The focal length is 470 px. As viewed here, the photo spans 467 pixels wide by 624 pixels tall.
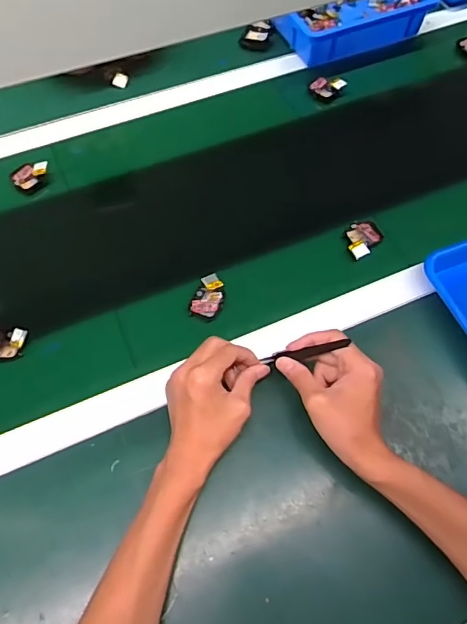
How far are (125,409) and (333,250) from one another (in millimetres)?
323

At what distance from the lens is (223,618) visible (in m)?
0.42

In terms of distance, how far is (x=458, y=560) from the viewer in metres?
0.42

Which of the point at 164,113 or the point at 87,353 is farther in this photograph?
the point at 164,113

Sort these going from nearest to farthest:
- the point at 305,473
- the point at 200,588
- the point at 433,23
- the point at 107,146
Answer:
1. the point at 200,588
2. the point at 305,473
3. the point at 107,146
4. the point at 433,23

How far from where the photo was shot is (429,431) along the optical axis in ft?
1.62

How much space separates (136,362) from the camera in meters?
0.53

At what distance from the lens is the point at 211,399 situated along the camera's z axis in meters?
0.43

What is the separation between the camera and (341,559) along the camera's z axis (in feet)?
1.46

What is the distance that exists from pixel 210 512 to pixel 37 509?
0.547 feet

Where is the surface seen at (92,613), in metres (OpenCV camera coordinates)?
(-0.114, 0.243, 0.377)

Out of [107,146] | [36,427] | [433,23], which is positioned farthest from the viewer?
[433,23]

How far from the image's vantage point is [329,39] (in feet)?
2.38

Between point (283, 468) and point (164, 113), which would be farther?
point (164, 113)

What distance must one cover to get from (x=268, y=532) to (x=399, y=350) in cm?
24.1

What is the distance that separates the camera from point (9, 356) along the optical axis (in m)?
0.53

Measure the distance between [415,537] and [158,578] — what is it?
9.48 inches

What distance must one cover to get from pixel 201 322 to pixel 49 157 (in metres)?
0.35

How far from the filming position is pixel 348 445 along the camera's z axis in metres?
0.43

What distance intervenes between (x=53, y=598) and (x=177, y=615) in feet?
0.38

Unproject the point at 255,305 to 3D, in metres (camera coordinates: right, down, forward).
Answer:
(0.027, -0.008, 0.571)

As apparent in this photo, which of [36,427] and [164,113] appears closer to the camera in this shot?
[36,427]

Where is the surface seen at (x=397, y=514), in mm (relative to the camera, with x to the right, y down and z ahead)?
(158, 195, 450)
